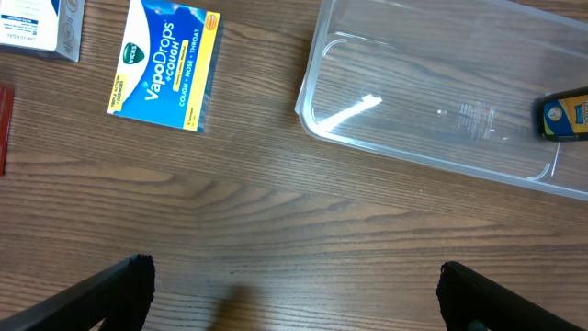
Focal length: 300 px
Query: How much distance separates the camera from the surface at (x=280, y=66)?
Result: Roughly 30.7 cm
Query: Check whether the surface at (x=180, y=127) lies at a greater depth than the surface at (x=395, y=272).
Result: No
Query: What's the range from the camera to the surface at (x=27, y=292)?
Result: Roughly 28.9 cm
Query: What is the direct line distance between the surface at (x=232, y=302) and the surface at (x=27, y=292)?
Result: Roughly 19.9 cm
Query: I want to know how far the surface at (x=232, y=302) is from the camera.
Result: Roughly 30.9 cm
Query: In three-dimensional space, how far apart are the surface at (x=280, y=66) and the surface at (x=395, y=272)?
Result: Roughly 25.3 cm
Query: what is distance of the surface at (x=237, y=306) to the camera
Result: Roughly 31.0 cm
